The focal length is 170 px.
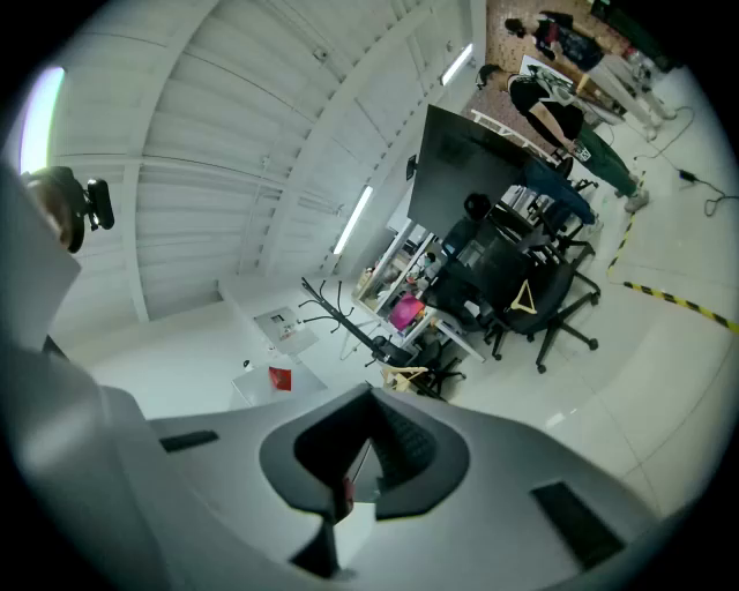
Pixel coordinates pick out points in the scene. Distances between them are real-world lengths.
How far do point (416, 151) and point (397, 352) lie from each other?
365.9 centimetres

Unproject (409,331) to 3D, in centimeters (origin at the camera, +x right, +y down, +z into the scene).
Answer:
(67.0, 63.3, 272.1)

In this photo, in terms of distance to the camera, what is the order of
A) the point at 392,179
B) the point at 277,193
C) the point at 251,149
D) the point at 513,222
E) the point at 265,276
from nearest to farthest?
the point at 251,149, the point at 513,222, the point at 277,193, the point at 265,276, the point at 392,179

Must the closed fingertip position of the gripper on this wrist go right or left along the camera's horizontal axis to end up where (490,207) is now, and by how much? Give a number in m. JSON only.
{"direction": "right", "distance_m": 0.947}

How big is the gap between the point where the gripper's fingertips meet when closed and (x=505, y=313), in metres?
1.351

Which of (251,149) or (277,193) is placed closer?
(251,149)

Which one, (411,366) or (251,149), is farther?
(411,366)

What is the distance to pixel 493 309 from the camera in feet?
2.960

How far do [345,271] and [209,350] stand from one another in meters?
3.089

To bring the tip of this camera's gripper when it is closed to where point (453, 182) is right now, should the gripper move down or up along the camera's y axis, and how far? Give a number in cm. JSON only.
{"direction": "up", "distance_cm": 91.7}

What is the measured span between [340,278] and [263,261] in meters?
1.938

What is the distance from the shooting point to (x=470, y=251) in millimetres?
1248

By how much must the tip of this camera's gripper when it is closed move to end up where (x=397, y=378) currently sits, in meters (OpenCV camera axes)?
(0.283, 0.733, 1.385)

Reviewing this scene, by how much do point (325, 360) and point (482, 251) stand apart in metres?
1.753

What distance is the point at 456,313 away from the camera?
1.575m

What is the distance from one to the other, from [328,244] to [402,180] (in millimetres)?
1942

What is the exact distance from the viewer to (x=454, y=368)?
2.116m

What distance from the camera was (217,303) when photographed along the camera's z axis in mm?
1674

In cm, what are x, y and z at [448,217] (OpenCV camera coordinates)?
(77.2, -71.8, 150.0)

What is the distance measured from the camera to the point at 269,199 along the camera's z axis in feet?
5.498

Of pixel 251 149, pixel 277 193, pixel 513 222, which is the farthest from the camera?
pixel 277 193

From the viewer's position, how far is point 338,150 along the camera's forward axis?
1896 millimetres

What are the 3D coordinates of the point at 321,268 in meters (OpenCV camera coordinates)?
(-0.998, -0.525, 3.668)

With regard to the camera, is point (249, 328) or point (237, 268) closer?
point (249, 328)

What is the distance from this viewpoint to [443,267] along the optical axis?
1399 mm

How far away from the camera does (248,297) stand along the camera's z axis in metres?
1.783

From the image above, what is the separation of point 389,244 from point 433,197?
319.5cm
